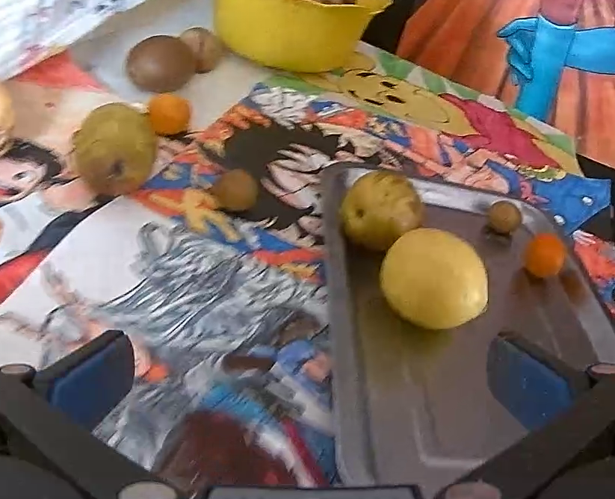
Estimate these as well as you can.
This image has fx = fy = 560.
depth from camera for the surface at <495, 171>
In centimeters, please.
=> Estimated at 49.4 cm.
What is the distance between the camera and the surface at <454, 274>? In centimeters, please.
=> 28.9 cm, roughly.
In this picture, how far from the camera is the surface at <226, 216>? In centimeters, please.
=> Estimated at 34.9 cm.
